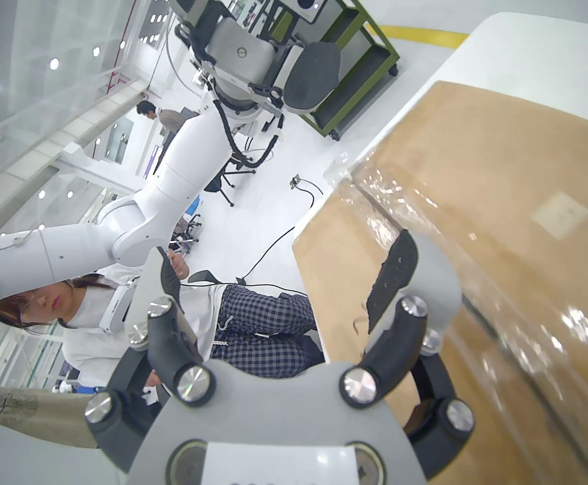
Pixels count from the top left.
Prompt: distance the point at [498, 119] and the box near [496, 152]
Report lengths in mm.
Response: ~28mm

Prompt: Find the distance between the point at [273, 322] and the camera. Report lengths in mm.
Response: Roughly 797mm from the viewpoint.

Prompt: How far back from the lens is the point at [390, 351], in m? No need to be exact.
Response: Its depth is about 0.06m.

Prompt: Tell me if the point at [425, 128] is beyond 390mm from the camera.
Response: No

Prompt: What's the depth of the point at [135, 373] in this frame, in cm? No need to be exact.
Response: Roughly 7cm.

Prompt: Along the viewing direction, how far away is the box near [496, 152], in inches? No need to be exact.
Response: That's 5in.

